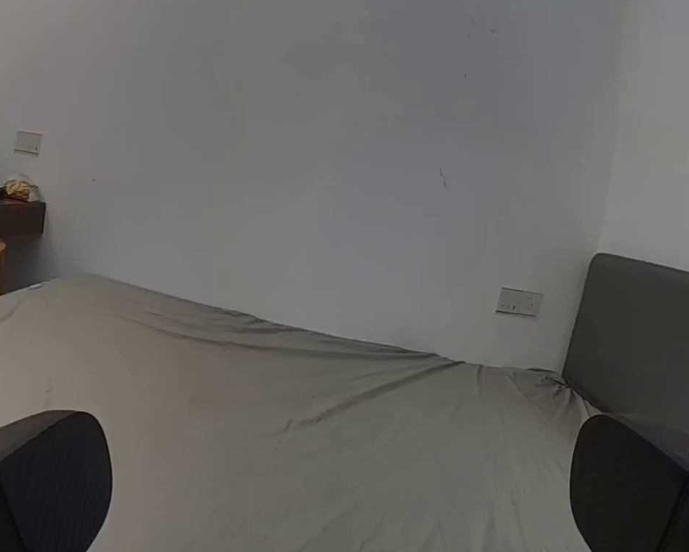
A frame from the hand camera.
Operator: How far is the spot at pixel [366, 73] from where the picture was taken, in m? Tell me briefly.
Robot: Around 1.36 m.
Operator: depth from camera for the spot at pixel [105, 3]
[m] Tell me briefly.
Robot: 1.33 m from the camera.
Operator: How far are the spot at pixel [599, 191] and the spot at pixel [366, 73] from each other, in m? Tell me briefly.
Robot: Around 1.01 m, point to point.
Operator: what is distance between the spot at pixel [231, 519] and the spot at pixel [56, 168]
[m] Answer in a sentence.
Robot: I get 1.63 m.
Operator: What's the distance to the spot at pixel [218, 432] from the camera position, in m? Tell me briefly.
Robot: Somewhere near 0.80 m.
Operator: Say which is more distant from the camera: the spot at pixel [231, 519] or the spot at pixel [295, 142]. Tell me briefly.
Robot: The spot at pixel [295, 142], I'd say.
